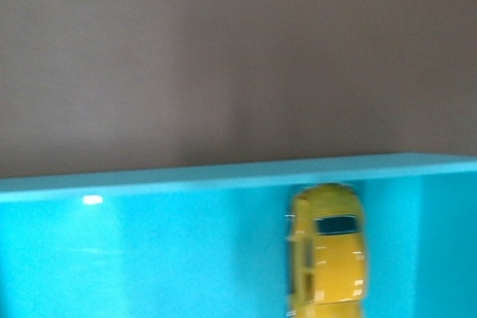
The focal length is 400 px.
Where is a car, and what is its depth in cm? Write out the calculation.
Location: (326, 260)
Edge pixels: (290, 261), (367, 260)
Apparent size = √((367 − 290)² + (261 − 260)²) = 77 px
Actual size ≈ 4.4 cm
Depth = focal length × actual size ÷ apparent size = 400 × 4.4 ÷ 77 = 22.9 cm
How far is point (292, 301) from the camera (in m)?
0.251
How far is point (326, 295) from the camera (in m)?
0.217
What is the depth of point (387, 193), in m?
0.251
